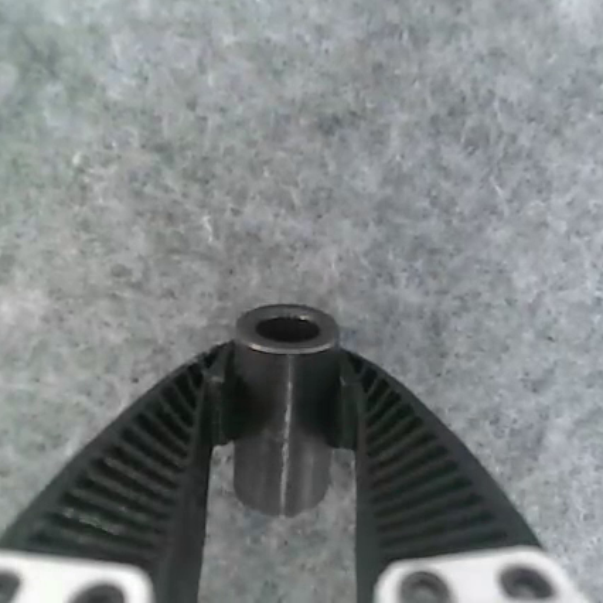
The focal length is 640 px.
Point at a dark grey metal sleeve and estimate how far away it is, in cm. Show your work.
Position in the image: (288, 344)
Opposite edges: (286, 305), (286, 514)
Apparent size = 514 - 305 = 209 px
Physical size ≈ 3.9 cm
Distance = focal length * physical size / apparent size = 640 * 3.9 / 209 = 11.9 cm
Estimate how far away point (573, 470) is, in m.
0.139
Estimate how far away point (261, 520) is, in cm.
13.2
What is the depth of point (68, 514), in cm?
8.2
